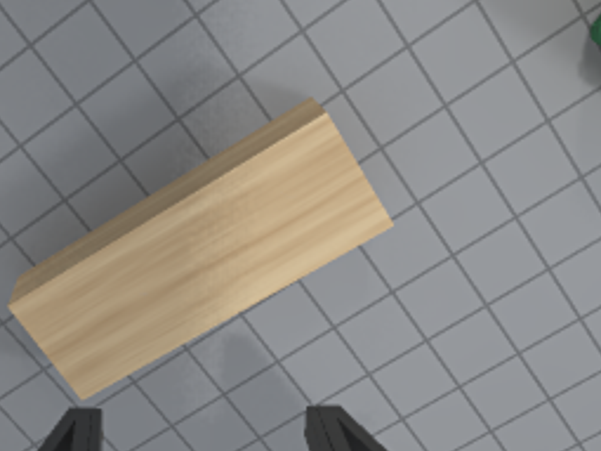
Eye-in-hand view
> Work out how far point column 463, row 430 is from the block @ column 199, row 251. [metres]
0.104
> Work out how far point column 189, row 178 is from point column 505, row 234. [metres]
0.087
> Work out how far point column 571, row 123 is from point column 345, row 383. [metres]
0.092
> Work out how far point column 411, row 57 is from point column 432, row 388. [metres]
0.096
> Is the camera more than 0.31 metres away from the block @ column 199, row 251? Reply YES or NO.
NO
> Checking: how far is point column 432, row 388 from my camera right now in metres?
0.231
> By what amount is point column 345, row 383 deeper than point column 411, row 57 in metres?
0.033
